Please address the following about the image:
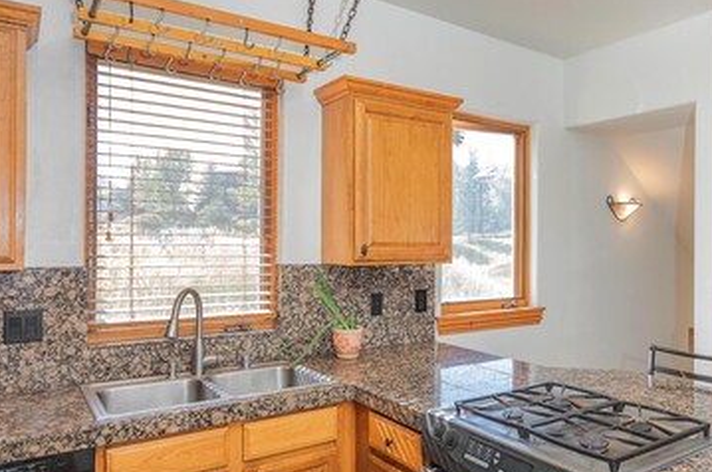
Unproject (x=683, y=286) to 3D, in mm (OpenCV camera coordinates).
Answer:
(2616, 404, 4420)

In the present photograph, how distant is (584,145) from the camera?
12.6 ft

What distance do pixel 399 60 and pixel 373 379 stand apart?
5.53 feet

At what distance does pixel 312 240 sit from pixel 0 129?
126cm

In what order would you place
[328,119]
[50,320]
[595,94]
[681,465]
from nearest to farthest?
[681,465] < [50,320] < [328,119] < [595,94]

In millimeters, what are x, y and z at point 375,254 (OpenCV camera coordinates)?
(105, 86, 2735)

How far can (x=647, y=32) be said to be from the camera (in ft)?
10.6

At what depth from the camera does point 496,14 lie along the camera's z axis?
10.4 ft

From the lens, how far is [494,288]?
3.62 metres

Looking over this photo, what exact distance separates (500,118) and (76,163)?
2.22 meters

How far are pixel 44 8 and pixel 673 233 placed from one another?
13.5 ft

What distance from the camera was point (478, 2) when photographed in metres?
3.03

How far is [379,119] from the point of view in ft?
9.00

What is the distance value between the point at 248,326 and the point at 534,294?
1.78 m

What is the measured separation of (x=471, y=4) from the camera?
3.07 meters

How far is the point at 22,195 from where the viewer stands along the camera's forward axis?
2.10 m

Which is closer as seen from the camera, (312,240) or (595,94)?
(312,240)

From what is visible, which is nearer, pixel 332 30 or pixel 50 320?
pixel 50 320

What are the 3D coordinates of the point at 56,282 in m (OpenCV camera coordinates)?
(-1.05, 0.17, 2.42)

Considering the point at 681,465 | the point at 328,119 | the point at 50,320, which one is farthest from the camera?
the point at 328,119

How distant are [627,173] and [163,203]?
3.01 m

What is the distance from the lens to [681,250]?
14.5ft

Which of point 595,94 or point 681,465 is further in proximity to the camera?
point 595,94
